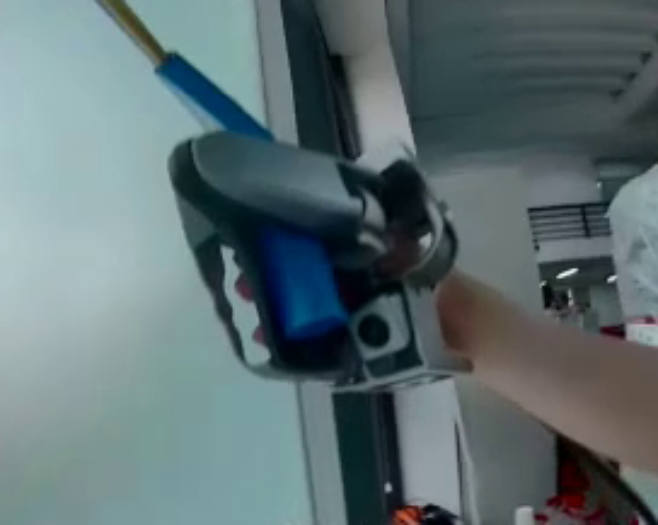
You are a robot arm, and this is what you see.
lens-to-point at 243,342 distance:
17.2 cm
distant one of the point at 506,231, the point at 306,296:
the point at 506,231
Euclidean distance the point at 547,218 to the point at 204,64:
833.8 cm
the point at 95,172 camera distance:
24.7 cm
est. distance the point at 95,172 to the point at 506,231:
157.1 cm
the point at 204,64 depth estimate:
44.2 cm
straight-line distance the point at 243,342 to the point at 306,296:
4.1 cm
